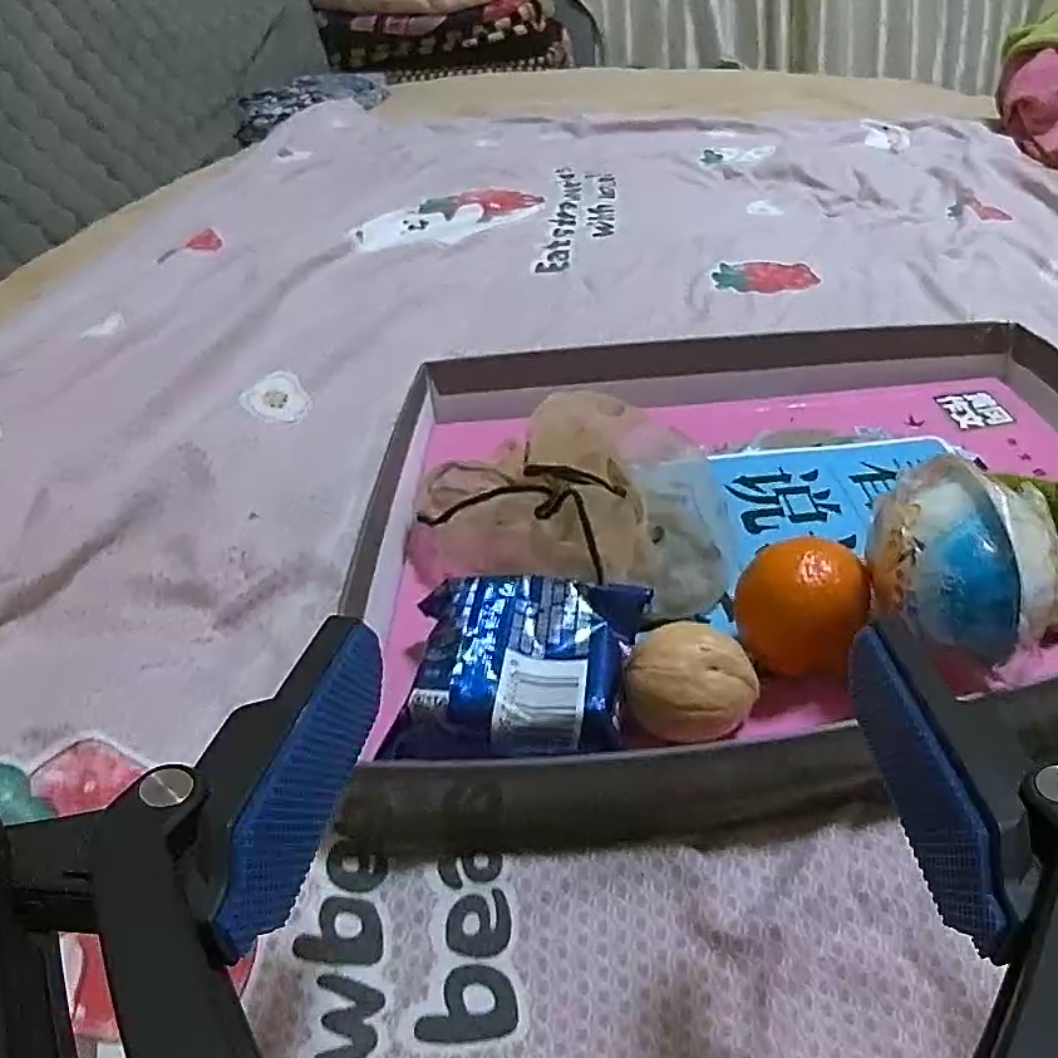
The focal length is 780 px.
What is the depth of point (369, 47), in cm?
169.3
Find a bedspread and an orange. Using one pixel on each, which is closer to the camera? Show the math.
Bedspread: pixel (67, 527), depth ≈ 26.8 cm
Orange: pixel (806, 590), depth ≈ 19.5 cm
Comparison: 19.5 < 26.8
Answer: orange
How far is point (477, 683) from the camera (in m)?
0.180
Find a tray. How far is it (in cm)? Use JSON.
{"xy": [994, 392], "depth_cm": 35.7}
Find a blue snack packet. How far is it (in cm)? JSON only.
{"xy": [520, 669], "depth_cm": 18.6}
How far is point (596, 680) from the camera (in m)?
0.186
